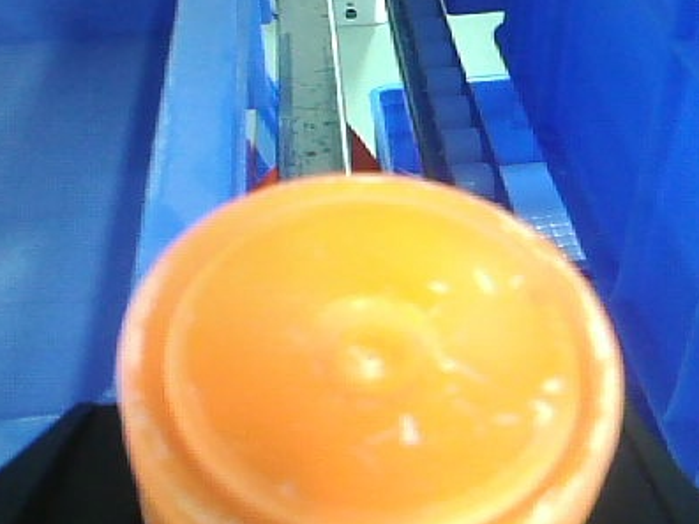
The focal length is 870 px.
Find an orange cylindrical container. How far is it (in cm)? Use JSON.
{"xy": [369, 369], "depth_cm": 7.7}
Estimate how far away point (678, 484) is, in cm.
9.8
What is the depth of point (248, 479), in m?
0.071
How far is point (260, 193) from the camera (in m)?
0.091
